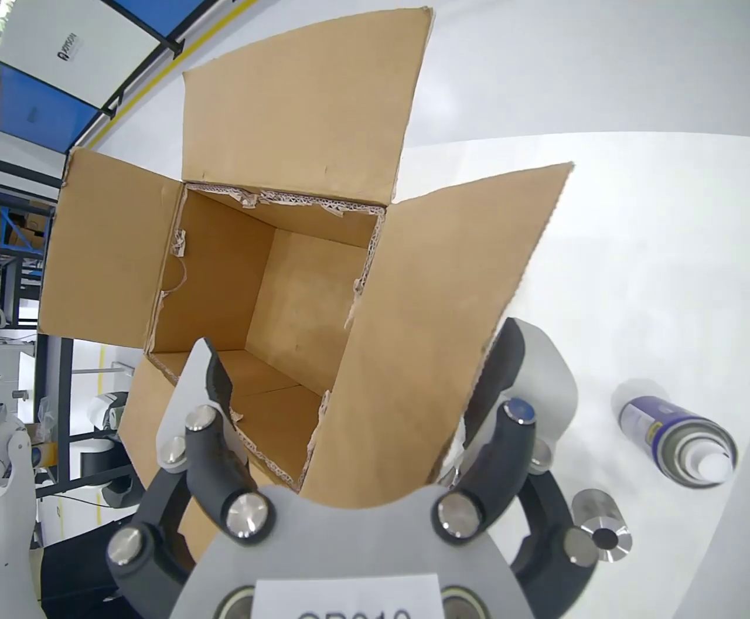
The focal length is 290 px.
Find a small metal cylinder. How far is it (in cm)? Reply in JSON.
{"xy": [595, 510], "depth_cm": 22.3}
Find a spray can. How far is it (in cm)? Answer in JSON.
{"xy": [665, 431], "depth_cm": 16.7}
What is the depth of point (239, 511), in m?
0.060
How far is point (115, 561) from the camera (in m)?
0.059
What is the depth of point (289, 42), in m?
0.237
